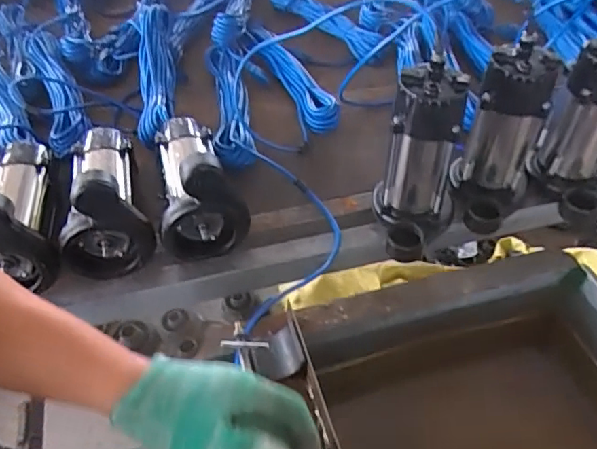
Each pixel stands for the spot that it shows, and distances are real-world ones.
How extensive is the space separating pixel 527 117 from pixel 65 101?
74.8 centimetres

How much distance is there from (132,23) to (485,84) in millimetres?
718

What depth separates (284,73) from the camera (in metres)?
0.993

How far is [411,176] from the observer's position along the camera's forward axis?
73.5 centimetres

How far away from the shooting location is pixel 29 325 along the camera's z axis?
378mm

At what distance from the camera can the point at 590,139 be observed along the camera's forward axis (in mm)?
766

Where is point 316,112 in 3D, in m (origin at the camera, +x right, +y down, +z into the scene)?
(0.033, -0.199, 0.948)

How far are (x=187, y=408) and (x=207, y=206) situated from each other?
373 millimetres

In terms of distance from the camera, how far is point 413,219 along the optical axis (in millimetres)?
775

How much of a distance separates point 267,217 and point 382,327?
24.1 centimetres

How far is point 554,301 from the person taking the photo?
0.754m

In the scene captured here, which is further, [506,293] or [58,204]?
[58,204]

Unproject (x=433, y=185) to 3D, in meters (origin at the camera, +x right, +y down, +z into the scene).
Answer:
(0.186, -0.054, 0.737)

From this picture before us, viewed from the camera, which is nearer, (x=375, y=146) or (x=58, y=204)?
(x=58, y=204)

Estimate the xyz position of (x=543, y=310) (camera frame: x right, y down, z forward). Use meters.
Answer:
(0.349, 0.122, 0.760)

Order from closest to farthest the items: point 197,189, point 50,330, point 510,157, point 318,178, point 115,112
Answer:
point 50,330, point 197,189, point 510,157, point 115,112, point 318,178

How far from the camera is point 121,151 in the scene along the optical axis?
81.4 centimetres

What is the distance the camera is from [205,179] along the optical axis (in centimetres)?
68.0

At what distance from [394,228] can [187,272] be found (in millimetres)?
298

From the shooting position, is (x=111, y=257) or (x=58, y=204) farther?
(x=58, y=204)

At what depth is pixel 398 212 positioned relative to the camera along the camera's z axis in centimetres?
77.6

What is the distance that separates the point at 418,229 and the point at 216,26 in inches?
24.04

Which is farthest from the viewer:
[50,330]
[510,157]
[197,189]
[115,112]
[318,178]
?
[318,178]
